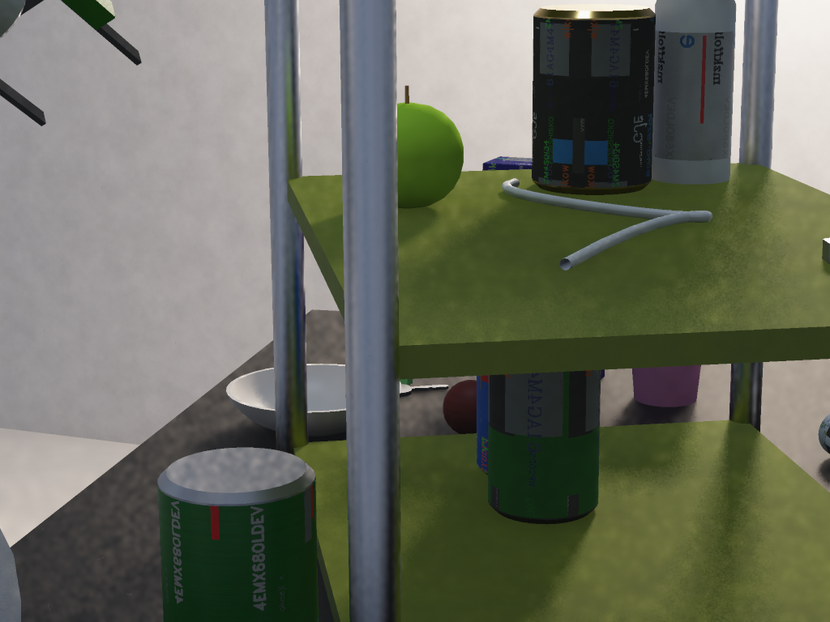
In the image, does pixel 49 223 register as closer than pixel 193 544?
No

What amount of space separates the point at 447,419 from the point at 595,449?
0.216 m

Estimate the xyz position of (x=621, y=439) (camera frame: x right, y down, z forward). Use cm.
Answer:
(13.9, 8.7, 116.0)

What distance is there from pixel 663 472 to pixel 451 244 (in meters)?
0.281

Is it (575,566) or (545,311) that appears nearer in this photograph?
(545,311)

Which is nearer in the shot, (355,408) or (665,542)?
(355,408)

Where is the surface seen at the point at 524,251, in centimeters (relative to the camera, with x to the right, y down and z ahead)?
(5.6, -3.0, 87.4)

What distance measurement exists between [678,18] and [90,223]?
9.700 ft

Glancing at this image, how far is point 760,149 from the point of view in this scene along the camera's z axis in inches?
45.16

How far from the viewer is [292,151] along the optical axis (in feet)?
3.610

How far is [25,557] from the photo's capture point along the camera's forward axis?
0.996 meters

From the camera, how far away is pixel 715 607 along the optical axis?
884mm

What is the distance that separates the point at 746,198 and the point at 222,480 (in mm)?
397

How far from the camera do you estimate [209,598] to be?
0.785m

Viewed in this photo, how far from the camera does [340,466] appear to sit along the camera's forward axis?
110.7 cm

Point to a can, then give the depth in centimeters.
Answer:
(544, 445), 98.8 centimeters

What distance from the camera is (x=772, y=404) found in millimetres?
1286

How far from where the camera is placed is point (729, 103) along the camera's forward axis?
1.072 metres
